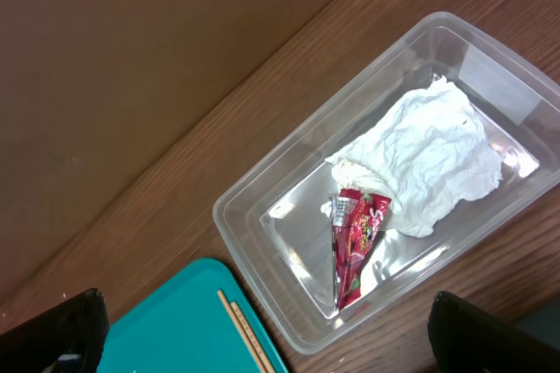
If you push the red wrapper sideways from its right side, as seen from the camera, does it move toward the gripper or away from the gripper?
Toward the gripper

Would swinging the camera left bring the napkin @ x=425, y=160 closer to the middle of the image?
No

